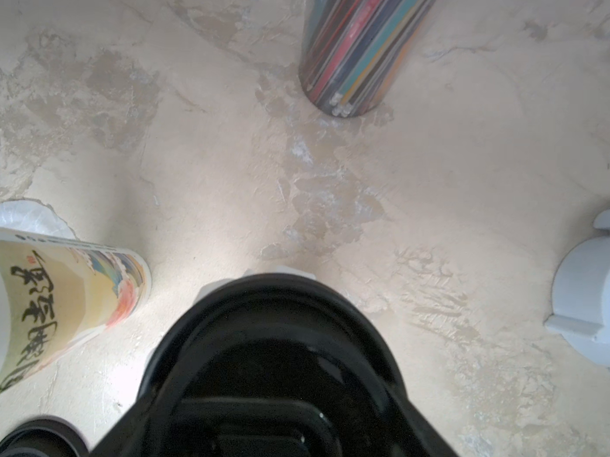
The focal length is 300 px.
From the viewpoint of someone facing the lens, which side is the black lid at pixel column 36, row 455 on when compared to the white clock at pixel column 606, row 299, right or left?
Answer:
Right
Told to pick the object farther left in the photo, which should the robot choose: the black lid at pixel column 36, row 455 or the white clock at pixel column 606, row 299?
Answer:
The black lid
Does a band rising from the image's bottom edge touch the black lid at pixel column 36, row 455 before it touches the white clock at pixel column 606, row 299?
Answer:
Yes
